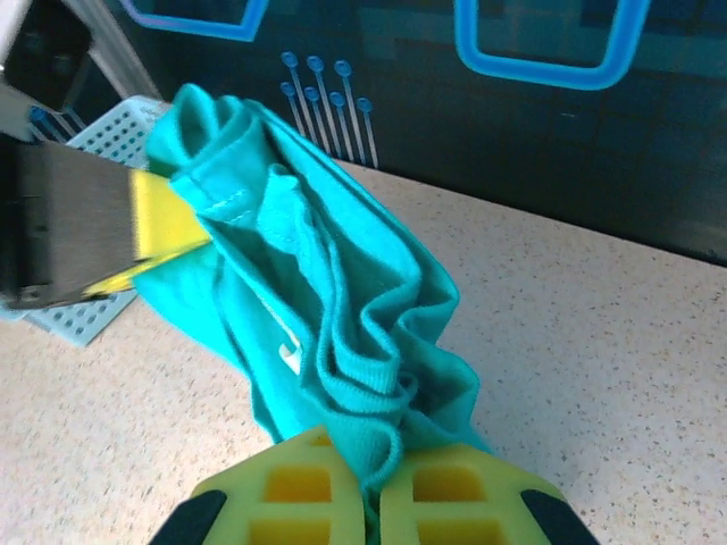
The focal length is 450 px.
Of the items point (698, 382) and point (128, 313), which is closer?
point (698, 382)

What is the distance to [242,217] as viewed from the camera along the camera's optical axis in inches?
4.67

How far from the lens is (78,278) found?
0.164 meters

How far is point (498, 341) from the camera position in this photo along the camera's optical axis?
15.21 inches

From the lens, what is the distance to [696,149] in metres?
0.326

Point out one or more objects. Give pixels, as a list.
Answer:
- t-shirt (341, 318)

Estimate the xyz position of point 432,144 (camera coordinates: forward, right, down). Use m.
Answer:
(0.469, 0.071, -0.140)

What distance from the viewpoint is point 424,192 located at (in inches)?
19.89

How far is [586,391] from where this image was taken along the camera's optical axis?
34.8 cm

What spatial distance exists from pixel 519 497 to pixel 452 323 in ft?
1.144

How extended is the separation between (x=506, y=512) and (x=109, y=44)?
78.6 centimetres

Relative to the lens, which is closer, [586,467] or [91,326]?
[586,467]

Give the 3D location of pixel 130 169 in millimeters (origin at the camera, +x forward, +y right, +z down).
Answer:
(165, -88, -40)

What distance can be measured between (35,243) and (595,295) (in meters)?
0.400

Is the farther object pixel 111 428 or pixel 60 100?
pixel 111 428

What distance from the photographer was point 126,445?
0.396m

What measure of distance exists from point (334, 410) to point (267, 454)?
0.048 feet

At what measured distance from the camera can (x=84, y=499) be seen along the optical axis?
37.5 cm
